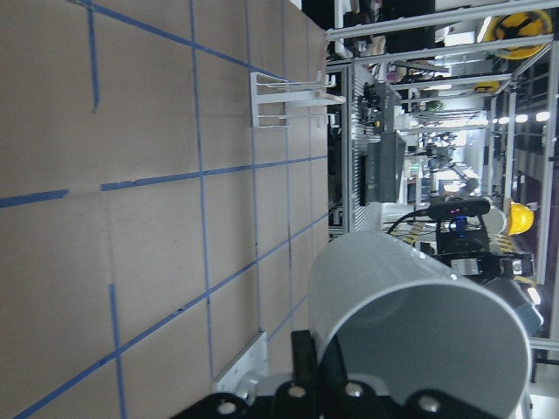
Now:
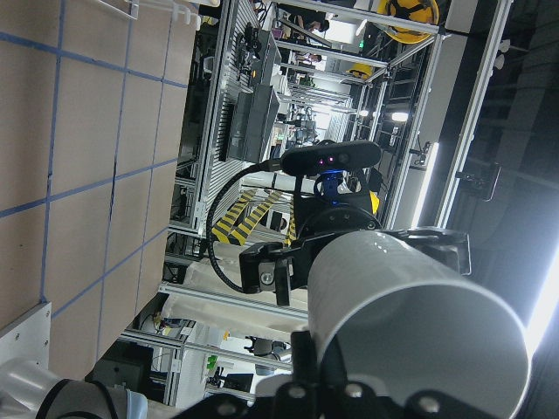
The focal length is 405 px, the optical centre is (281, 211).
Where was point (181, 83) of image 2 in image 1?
[322, 155]
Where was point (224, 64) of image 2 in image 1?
[351, 124]
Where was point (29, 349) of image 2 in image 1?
[258, 365]
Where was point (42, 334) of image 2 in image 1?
[263, 355]
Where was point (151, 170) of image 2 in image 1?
[311, 227]
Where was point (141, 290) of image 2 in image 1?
hidden
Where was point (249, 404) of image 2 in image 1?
on the gripper
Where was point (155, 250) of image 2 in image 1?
hidden
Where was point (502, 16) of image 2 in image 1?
out of view
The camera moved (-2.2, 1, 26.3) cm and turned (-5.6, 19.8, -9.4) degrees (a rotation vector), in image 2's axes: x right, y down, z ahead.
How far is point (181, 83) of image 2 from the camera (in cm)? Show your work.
In image 1: (322, 155)
Lens distortion: small
Corrected for the turn = (322, 155) rotated by (5.6, -19.8, 9.4) degrees = (192, 108)
Parallax in y = 108 - 83 = 25 px
Pixels from centre = 108 - 211 = -103 px
Depth = (focal length * move down - pixels from centre * move ahead) / parallax = (405 * 1 - (-103) * 26.3) / 25 = (405 - (-2708.9)) / 25 = 3113.9 / 25 = 124.6 cm
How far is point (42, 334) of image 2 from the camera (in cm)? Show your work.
In image 1: (263, 355)
Lens distortion: small
Corrected for the turn = (263, 355) rotated by (5.6, -19.8, 9.4) degrees = (96, 305)
Parallax in x = 96 - 42 = 54 px
Pixels from centre = 96 - 281 = -185 px
Depth = (focal length * move right - pixels from centre * move ahead) / parallax = (405 * (-2.2) - (-185) * 26.3) / 54 = (-891 - (-4865.5)) / 54 = 3974.5 / 54 = 73.6 cm
